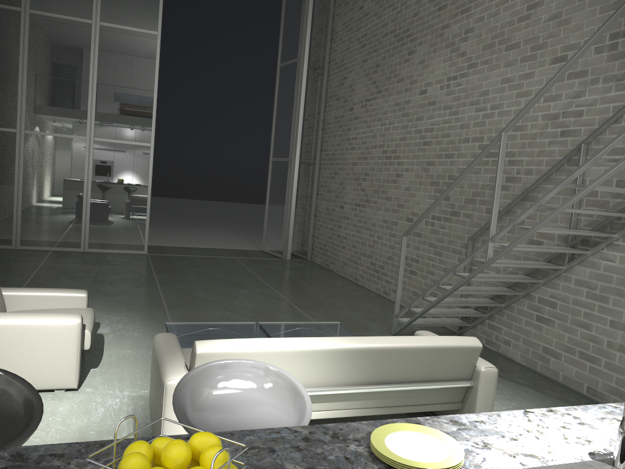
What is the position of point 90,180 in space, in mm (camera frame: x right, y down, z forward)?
(-3918, -954, 9559)

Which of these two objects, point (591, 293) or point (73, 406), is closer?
point (73, 406)

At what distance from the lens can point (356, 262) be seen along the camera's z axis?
9.12 metres

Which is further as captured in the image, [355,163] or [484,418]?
[355,163]

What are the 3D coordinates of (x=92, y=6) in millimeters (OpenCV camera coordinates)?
(-3763, -3899, 9258)

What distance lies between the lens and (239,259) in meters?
10.5

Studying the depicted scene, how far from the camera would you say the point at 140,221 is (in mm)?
9946

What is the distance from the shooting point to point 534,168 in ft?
17.5

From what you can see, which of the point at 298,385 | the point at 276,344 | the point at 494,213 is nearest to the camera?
the point at 298,385

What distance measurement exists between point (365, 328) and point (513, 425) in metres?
4.74

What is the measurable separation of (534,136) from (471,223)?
1.27 m

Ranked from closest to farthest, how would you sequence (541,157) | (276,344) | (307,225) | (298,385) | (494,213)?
(298,385) → (276,344) → (494,213) → (541,157) → (307,225)

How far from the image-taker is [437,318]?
6164mm

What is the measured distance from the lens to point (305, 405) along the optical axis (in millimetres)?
1806

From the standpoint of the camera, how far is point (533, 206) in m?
4.05

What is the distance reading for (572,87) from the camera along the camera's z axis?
494cm

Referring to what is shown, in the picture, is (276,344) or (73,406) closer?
(276,344)

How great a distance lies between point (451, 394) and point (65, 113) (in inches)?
329

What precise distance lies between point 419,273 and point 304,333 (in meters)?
2.86

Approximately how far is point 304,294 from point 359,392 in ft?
15.1

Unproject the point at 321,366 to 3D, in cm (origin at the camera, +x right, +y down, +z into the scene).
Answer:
(5, 75, 309)

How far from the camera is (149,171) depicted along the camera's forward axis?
9.88m

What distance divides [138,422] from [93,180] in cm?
711
